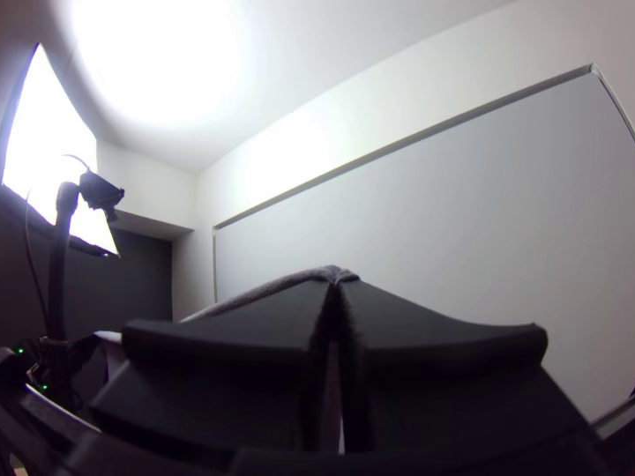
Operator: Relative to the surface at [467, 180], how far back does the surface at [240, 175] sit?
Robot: 26.8 inches
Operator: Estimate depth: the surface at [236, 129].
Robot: 56.5 inches
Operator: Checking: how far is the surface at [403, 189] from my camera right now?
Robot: 37.0 inches
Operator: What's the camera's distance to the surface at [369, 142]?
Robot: 40.7 inches
